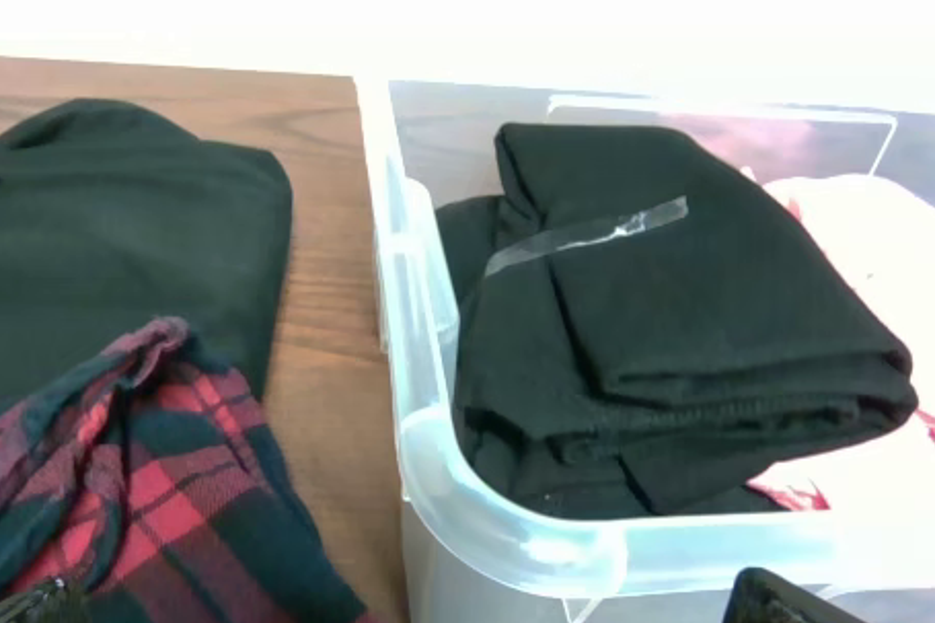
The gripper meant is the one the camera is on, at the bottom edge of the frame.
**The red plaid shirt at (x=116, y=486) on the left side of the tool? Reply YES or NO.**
YES

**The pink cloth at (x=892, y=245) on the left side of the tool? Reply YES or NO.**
NO

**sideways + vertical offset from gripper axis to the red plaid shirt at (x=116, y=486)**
left: 7.9 cm, then down: 4.2 cm

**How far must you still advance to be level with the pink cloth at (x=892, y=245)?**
about 21.5 cm

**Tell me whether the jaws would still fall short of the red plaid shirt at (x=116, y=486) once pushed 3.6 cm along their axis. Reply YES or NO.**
YES

